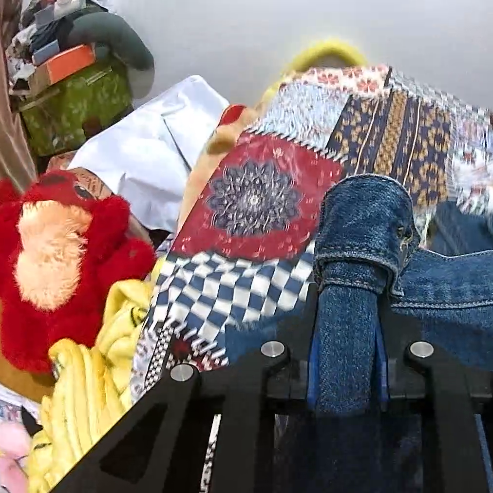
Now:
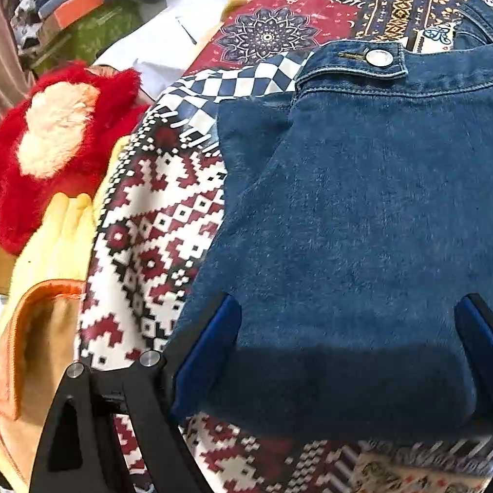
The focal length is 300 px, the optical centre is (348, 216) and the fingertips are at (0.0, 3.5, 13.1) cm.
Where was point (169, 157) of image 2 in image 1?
[185, 363]
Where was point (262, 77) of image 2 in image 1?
[257, 293]
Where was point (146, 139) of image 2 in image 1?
[167, 357]
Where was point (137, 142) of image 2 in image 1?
[159, 358]
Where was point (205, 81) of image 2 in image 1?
[204, 279]
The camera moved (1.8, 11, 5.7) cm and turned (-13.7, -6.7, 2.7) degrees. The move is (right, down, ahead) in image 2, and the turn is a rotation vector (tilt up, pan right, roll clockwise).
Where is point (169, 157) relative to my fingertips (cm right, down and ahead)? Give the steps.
Match in image 1: (185, 363)
Lens distortion: too large to triangulate
Depth by eye: about 16.8 cm
Right of the camera: about -11.7 cm
Down from the camera: about -3.9 cm
Offset = (right, down, depth) - fingertips = (-11.7, -3.9, 16.8) - (0.0, 3.5, 13.1) = (-11.7, -7.4, 3.7) cm
Would the fingertips close on that exact spot? no
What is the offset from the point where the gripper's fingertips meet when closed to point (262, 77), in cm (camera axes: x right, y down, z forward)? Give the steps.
Match in image 1: (257, 293)
Lens distortion: too large to triangulate
Depth by eye: about 19.7 cm
Right of the camera: about -6.3 cm
Down from the camera: about -10.2 cm
Offset = (right, down, depth) - fingertips = (-6.3, -10.2, 19.7) - (0.0, 3.5, 13.1) = (-6.3, -13.7, 6.6) cm
Would the fingertips close on that exact spot? no
